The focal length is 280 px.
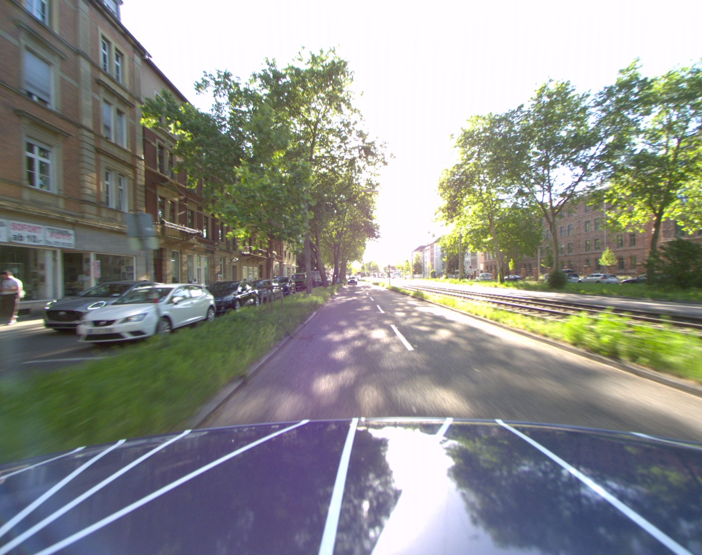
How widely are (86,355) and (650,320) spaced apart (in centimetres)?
1727

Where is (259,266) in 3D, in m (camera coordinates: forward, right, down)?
(39.27, -12.71, -1.53)

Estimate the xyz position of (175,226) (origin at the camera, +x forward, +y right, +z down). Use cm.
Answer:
(1904, -1180, -341)

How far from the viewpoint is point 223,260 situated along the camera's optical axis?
1132 inches

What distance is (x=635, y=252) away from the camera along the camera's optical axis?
44.2m

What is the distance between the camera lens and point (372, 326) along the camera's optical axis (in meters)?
9.68

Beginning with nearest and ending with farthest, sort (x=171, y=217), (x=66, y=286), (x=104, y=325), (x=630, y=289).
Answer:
(x=104, y=325)
(x=66, y=286)
(x=171, y=217)
(x=630, y=289)

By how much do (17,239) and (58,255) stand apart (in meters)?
3.25

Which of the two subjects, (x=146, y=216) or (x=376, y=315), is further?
(x=146, y=216)

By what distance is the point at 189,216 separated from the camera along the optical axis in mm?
22419

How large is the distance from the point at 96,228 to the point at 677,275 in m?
35.2

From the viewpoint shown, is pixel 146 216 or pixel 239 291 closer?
pixel 239 291

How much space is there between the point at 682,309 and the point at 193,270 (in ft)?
102

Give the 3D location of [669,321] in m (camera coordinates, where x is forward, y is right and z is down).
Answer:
(9.28, 10.83, 1.50)

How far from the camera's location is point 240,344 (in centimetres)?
560

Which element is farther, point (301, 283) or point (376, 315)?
point (301, 283)

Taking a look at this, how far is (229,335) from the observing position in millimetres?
6774

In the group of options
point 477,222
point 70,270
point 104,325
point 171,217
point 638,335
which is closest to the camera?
point 104,325

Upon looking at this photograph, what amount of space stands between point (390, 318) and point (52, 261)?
48.8ft

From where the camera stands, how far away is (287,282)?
23445mm

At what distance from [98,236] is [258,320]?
12147 mm

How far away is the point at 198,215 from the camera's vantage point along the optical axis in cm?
2481

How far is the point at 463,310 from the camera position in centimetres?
1107
